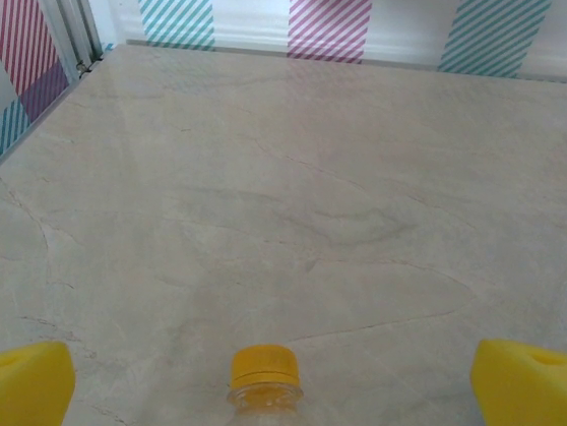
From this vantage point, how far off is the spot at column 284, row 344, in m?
0.219m

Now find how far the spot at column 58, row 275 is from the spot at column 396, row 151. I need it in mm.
271mm

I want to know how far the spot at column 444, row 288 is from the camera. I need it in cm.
24.9cm

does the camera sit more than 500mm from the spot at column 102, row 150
No

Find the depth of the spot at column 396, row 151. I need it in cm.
34.1cm

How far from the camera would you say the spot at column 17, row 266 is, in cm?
24.5cm

